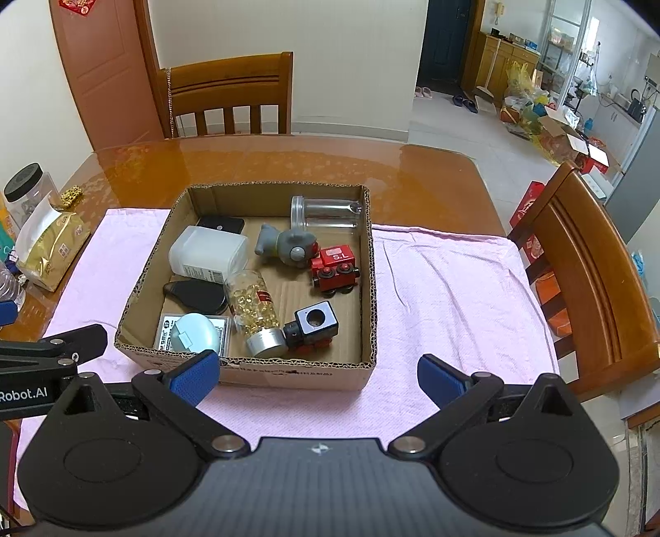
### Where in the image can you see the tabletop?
(289,161)

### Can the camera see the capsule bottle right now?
yes

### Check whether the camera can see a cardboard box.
yes

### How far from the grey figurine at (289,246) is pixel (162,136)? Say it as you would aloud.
two hundred twenty-six centimetres

